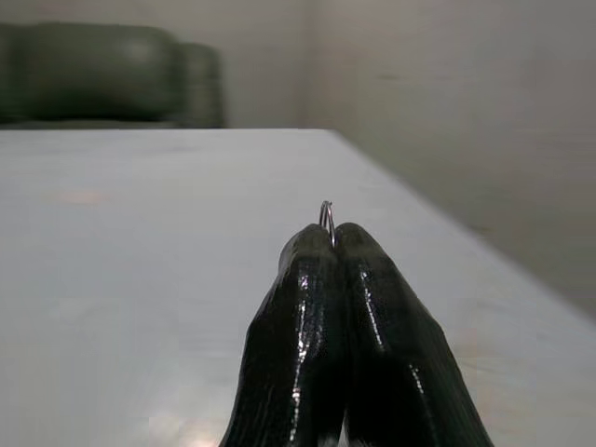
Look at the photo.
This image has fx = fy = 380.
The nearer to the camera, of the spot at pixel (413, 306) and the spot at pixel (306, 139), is the spot at pixel (413, 306).
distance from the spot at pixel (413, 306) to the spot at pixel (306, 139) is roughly 0.717 m
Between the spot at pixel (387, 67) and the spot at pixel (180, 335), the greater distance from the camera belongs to the spot at pixel (387, 67).
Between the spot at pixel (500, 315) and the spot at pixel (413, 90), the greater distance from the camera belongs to the spot at pixel (413, 90).
